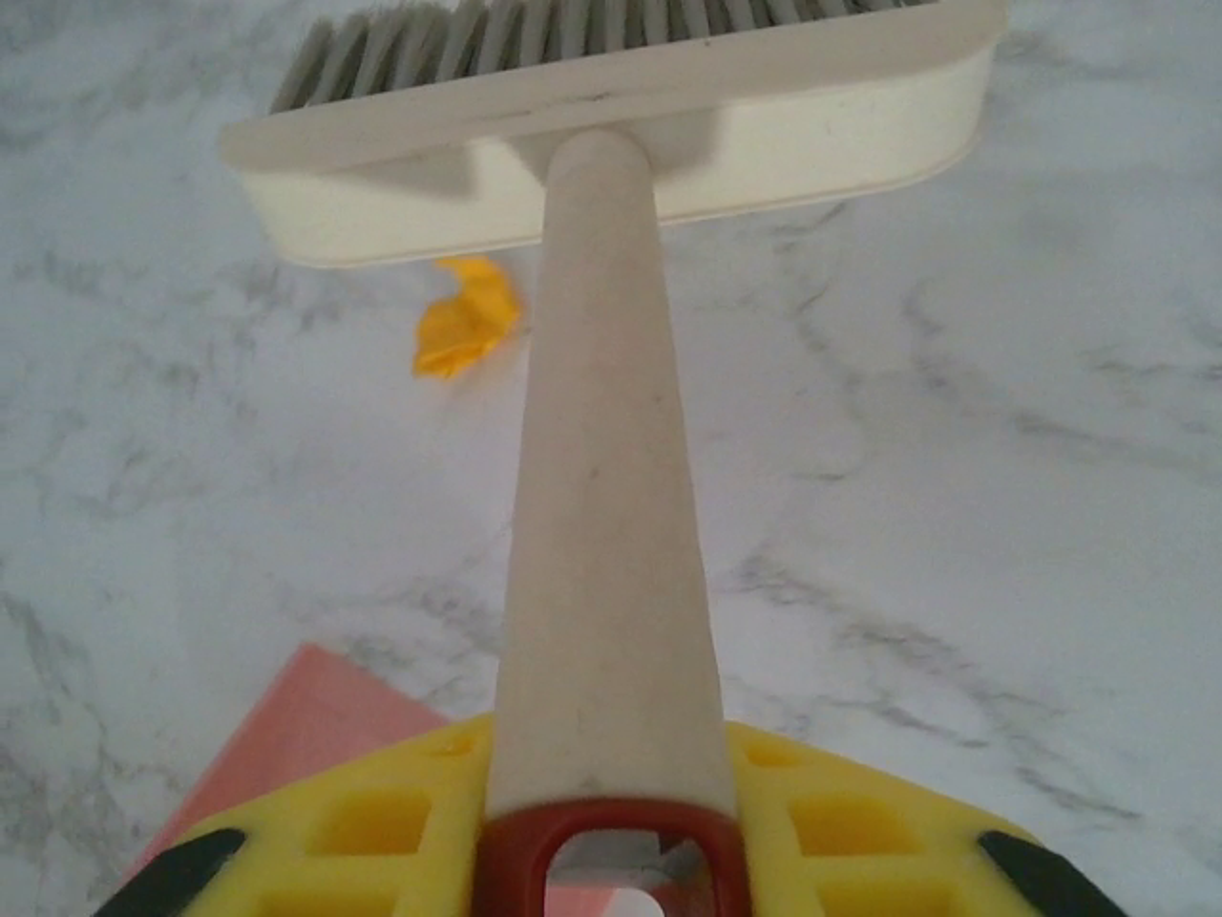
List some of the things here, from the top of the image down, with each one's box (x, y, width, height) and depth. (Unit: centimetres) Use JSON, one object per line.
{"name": "crumpled yellow wrapper", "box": [412, 256, 109, 122], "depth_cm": 28.8}
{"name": "pink dustpan", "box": [130, 644, 481, 273], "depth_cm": 28.0}

